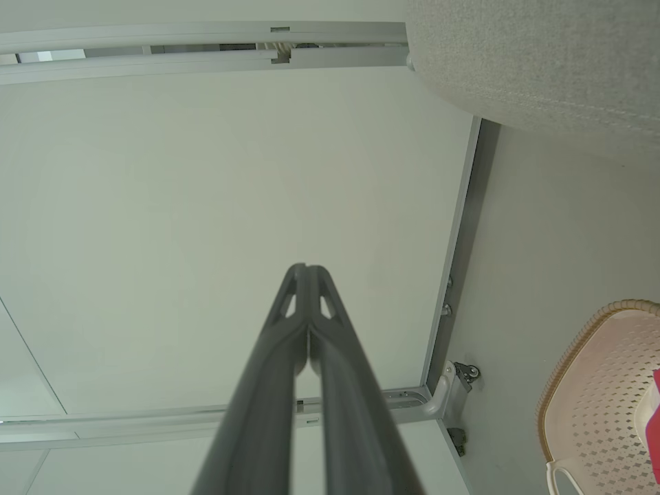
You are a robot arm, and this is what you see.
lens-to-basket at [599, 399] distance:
481 mm
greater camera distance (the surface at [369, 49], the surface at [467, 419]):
the surface at [467, 419]
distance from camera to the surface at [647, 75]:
157 mm
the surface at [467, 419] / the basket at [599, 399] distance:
599 mm
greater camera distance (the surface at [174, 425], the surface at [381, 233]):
the surface at [174, 425]
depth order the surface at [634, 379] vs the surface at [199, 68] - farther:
the surface at [199, 68]
